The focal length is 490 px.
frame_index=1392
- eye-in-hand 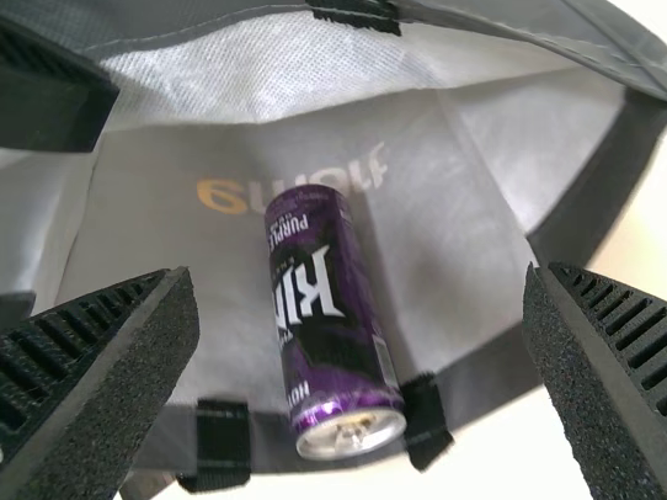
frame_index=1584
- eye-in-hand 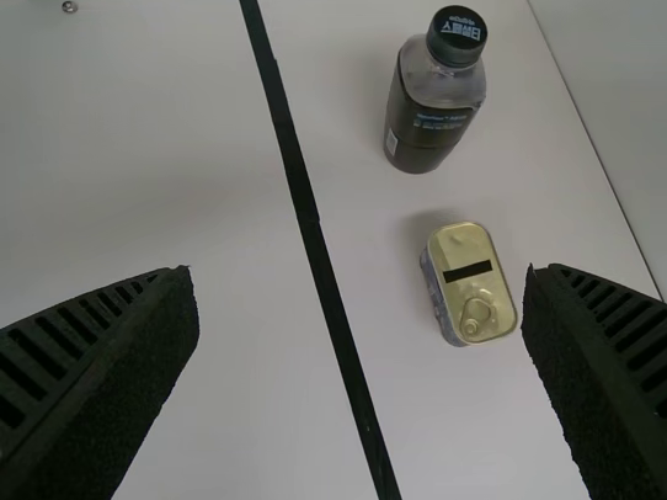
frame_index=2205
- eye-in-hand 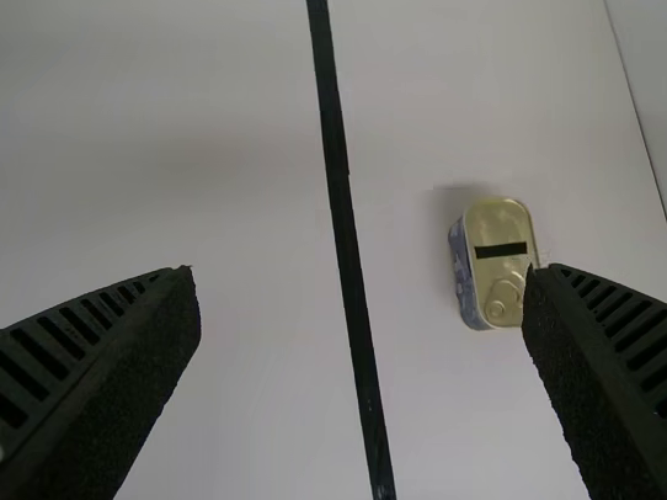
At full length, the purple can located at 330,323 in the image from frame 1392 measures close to 15.6cm.
